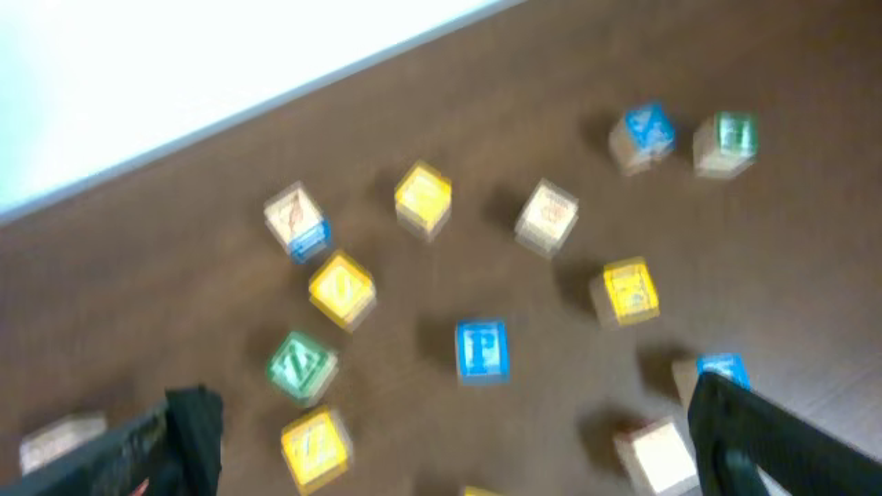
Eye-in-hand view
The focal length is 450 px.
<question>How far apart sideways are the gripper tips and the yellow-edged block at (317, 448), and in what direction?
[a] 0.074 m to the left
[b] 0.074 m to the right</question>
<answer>a</answer>
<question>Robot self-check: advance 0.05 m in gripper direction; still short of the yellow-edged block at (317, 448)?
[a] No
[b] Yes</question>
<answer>b</answer>
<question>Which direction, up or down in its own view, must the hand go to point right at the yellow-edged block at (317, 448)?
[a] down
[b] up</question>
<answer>a</answer>
